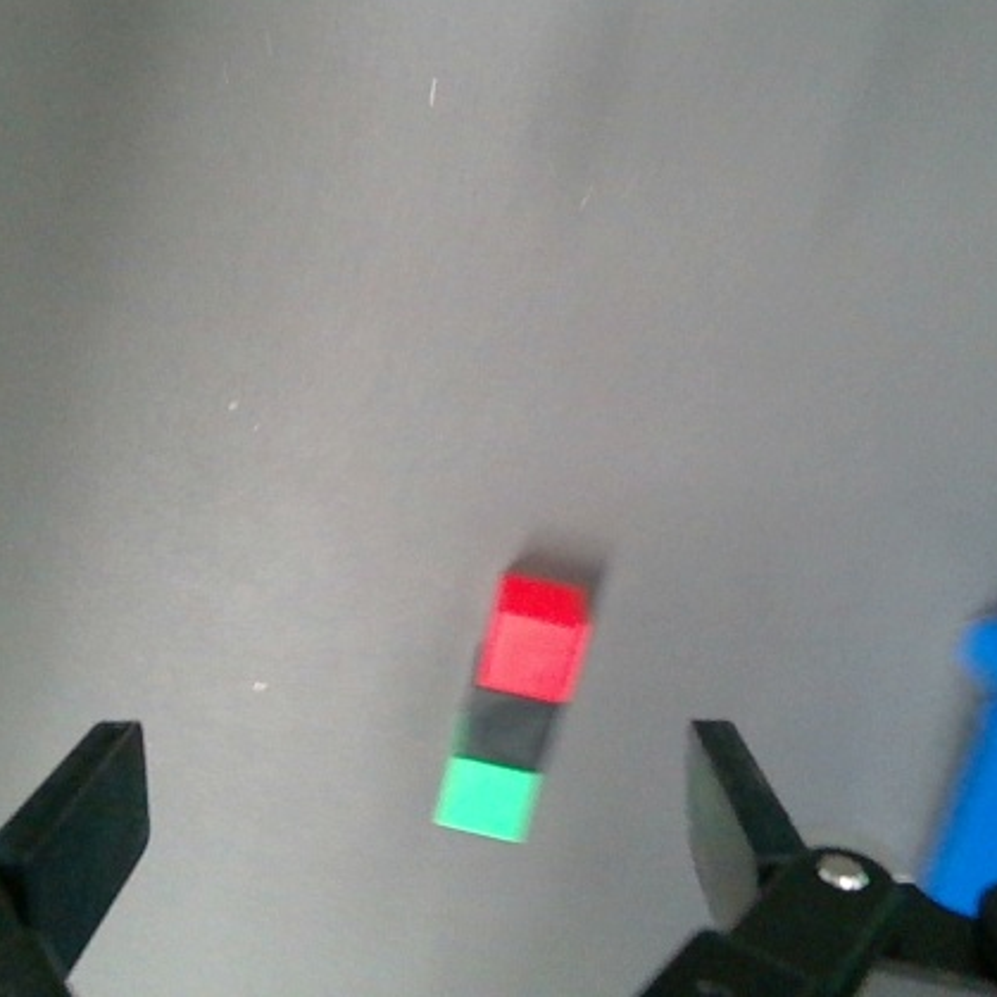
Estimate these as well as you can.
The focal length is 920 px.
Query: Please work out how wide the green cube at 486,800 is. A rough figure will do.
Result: Close to 4 cm.
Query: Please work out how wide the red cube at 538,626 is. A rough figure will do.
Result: Close to 4 cm.
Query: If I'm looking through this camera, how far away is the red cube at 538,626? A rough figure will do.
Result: Roughly 36 cm.
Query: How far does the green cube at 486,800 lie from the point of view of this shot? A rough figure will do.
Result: Looks like 39 cm.
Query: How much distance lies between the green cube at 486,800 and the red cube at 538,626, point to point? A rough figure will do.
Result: About 9 cm.
